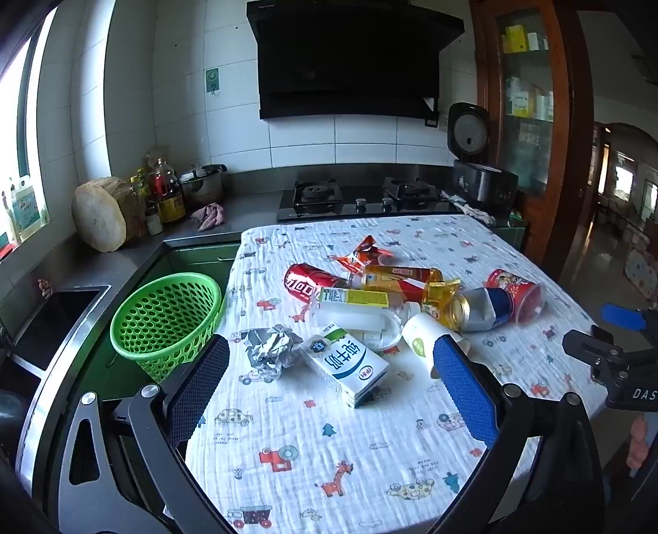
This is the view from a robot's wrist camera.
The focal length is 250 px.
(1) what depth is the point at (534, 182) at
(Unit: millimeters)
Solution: That's 912 millimeters.
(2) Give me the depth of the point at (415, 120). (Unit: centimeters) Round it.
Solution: Its depth is about 113 centimeters.
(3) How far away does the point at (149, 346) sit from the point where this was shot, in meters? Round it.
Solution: Looks like 0.48 meters.
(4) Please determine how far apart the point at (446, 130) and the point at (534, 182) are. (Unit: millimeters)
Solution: Around 568 millimeters, point to point.
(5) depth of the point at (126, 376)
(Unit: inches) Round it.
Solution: The point at (126, 376) sits about 19 inches away.
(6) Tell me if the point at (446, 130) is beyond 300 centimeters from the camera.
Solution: No.
